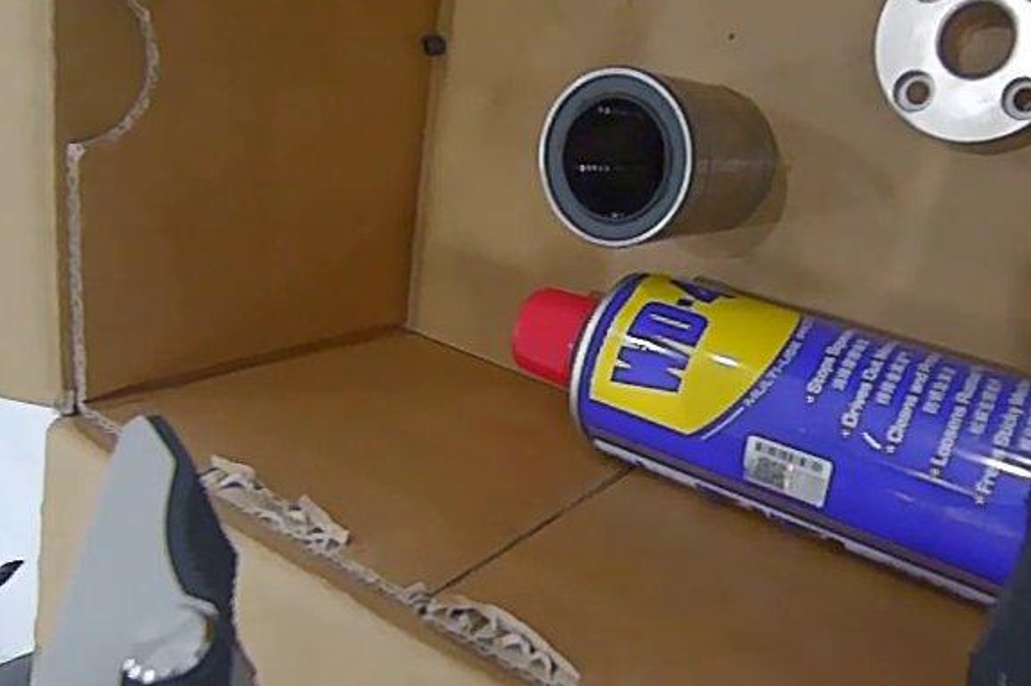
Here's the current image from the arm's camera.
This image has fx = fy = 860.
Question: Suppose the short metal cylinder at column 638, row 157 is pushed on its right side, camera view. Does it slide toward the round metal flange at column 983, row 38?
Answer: no

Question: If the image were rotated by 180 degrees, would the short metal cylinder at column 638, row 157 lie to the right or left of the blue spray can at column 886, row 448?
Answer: right

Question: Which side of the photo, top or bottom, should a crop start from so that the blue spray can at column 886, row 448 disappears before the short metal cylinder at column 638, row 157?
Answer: bottom

